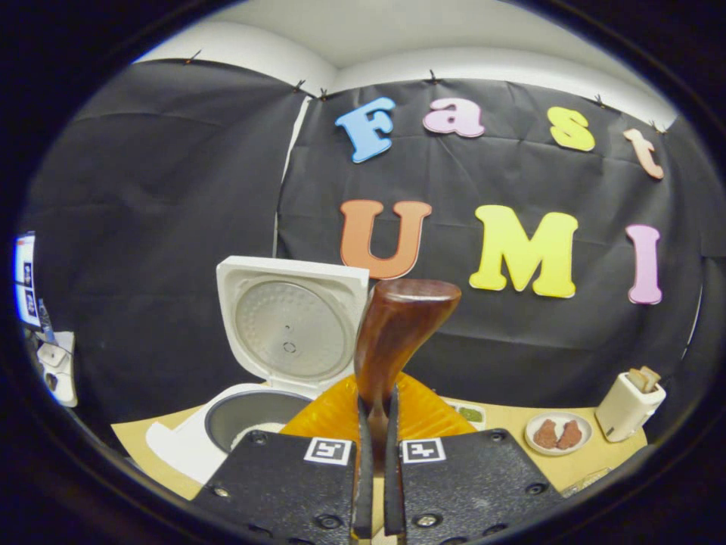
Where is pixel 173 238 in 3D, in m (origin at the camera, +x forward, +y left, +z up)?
(0.757, 0.775, 0.163)

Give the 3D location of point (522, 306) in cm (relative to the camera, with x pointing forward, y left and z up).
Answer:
(62.8, -49.0, -11.9)

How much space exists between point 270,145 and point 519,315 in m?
1.259

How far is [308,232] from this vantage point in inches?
37.23

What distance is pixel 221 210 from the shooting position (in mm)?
780

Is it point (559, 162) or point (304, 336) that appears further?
point (559, 162)

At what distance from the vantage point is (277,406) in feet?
1.147

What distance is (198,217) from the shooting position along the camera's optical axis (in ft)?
2.472

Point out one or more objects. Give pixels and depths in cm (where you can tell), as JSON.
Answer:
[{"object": "rice cooker", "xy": [263, 409], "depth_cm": 34.2}, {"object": "plate", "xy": [557, 434]}, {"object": "wooden spoon", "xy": [393, 333], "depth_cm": 8.3}]

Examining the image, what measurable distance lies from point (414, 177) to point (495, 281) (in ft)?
1.621

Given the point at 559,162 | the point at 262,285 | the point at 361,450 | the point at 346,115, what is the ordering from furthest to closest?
the point at 346,115 → the point at 559,162 → the point at 262,285 → the point at 361,450

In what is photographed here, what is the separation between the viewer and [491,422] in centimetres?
44.4

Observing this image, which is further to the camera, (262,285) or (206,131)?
(206,131)

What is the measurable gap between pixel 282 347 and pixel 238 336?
0.082 m

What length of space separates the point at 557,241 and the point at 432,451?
2.667 feet

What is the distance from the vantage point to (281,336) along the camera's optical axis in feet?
1.150

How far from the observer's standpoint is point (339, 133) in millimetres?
928

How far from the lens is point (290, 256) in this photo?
97.0 cm
